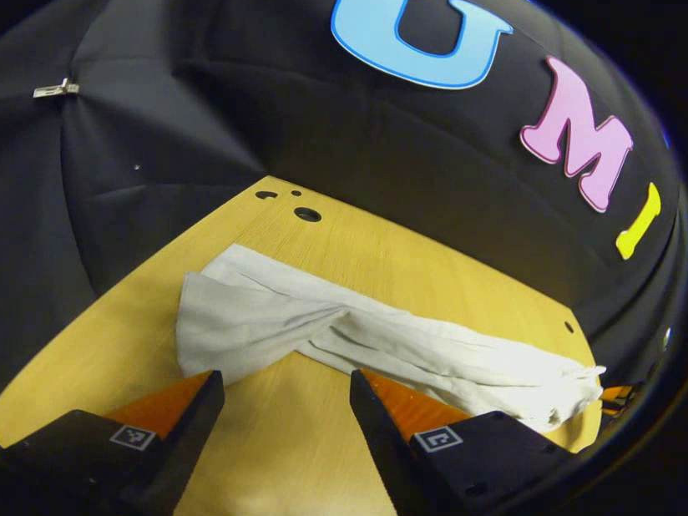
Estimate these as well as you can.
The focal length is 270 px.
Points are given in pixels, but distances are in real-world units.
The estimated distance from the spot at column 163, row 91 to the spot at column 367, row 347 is 674 mm.
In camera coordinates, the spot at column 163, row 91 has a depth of 375 mm.
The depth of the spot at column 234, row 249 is 342 mm.
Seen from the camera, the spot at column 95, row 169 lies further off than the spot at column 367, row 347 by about 105 mm.
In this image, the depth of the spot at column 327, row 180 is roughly 591 mm.
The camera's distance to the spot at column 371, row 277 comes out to 426 mm.
